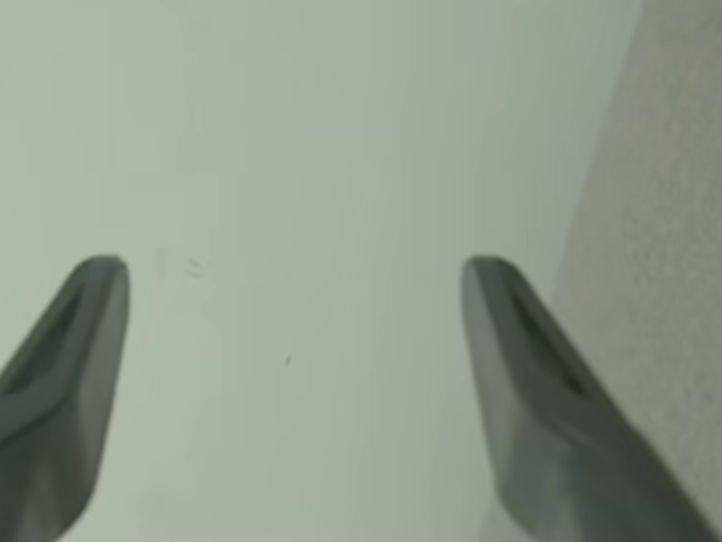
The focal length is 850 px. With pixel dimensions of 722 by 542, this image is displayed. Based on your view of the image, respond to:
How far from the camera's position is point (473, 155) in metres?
0.689

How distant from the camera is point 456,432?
34.80 inches

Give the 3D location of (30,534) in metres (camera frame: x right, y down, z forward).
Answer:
(-0.030, 0.024, 0.075)

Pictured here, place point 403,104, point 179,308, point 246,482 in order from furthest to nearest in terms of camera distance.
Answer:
point 246,482 → point 179,308 → point 403,104

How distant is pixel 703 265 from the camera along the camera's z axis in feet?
1.009

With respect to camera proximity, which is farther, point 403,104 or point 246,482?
point 246,482

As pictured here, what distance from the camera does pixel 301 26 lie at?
61.8cm

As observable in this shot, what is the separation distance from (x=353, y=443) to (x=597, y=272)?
520 millimetres

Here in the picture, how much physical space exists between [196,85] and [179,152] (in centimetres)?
6.4

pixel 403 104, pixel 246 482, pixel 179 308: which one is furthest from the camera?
pixel 246 482

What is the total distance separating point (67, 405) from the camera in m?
0.081

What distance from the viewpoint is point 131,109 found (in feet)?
2.160

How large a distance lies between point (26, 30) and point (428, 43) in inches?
12.09

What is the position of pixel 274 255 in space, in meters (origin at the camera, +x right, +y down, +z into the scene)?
(-0.079, -0.015, 0.748)

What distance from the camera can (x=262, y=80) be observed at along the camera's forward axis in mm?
644

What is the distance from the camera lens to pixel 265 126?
0.668m

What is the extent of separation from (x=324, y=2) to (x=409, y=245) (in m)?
0.230

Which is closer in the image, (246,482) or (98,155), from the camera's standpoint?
(98,155)

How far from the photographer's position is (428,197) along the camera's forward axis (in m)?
0.711

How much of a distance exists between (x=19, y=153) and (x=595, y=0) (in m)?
0.471

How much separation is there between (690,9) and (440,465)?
0.658 metres

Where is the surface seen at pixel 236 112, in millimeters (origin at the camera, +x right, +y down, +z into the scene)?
(-100, -127, 662)
